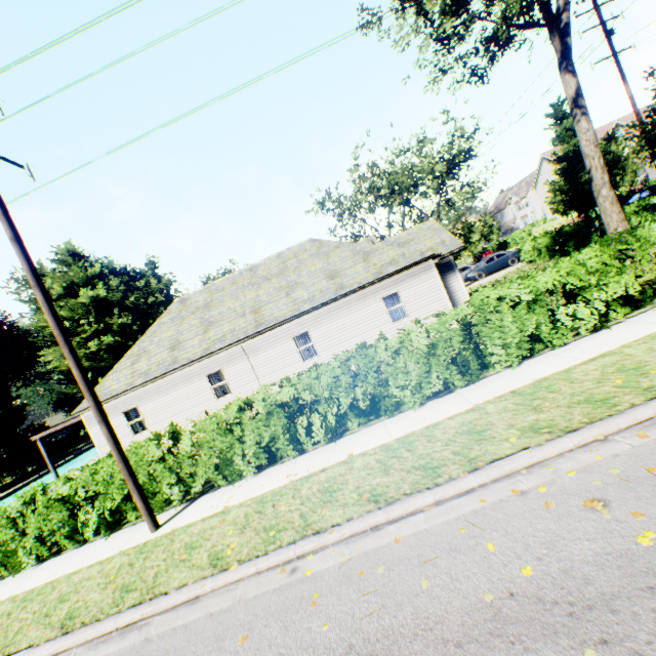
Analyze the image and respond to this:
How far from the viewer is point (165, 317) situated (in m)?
21.1

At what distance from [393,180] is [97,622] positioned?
124 feet

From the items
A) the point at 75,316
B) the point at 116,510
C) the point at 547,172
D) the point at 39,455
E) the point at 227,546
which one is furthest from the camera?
the point at 547,172

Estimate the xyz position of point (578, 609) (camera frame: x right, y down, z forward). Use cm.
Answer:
(198, 223, 260)

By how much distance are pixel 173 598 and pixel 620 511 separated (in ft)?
18.6

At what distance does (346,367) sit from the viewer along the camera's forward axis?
8.49 meters

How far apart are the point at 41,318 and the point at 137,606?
46747mm

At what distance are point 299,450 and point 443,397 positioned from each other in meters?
3.61

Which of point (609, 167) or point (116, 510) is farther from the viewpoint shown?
point (609, 167)

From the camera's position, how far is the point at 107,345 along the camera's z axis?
40.8m

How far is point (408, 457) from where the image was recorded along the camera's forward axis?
563 cm

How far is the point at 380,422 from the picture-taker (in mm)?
7621

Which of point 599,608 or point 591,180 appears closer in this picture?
point 599,608

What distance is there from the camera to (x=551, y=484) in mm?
3920

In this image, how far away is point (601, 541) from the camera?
3.03 metres

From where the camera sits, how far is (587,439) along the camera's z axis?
4320 mm

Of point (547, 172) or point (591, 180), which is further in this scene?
point (547, 172)

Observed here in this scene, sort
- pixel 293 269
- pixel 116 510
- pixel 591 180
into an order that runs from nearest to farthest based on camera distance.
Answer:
pixel 116 510 < pixel 591 180 < pixel 293 269

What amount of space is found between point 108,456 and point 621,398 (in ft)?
36.5

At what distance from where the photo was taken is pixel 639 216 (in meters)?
15.5

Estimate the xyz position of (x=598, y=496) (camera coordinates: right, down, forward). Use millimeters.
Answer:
(2879, 1797, 3496)

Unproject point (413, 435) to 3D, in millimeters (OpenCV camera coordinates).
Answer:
(1654, 2070, 6340)

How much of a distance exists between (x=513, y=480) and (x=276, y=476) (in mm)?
4811
